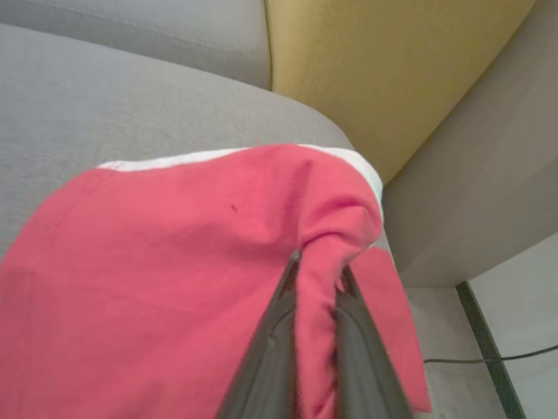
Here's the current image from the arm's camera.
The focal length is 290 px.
Give me the range from the camera to the spot at pixel <154, 48>. roughly 45.5 centimetres
What's the camera depth reading for the spot at pixel <88, 118>? roughly 26.1 centimetres
How far does the camera sit from the spot at pixel <3, 45>? roughly 29.3 centimetres
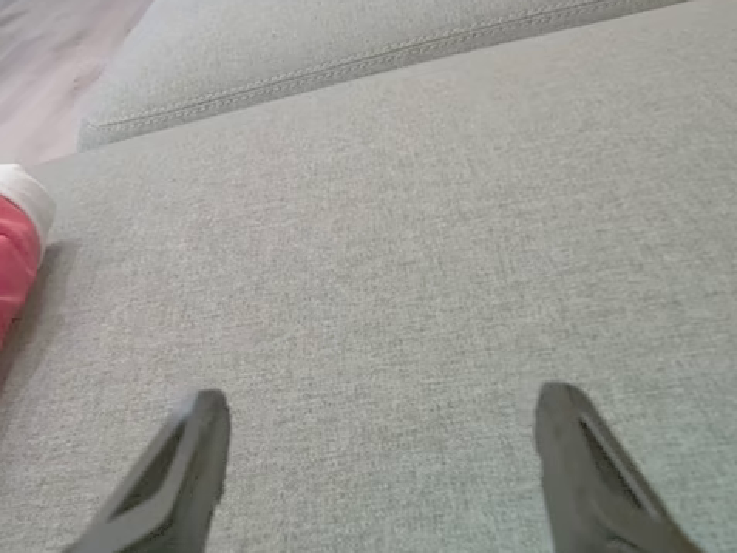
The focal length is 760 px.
Give me the range from the camera to the spot at pixel <56, 227>. roughly 32.3 centimetres
What's the camera depth reading for the spot at pixel <711, 309>? roughly 19.2 centimetres
How far does the camera sit from the spot at pixel <373, 339>? roughly 21.1 centimetres
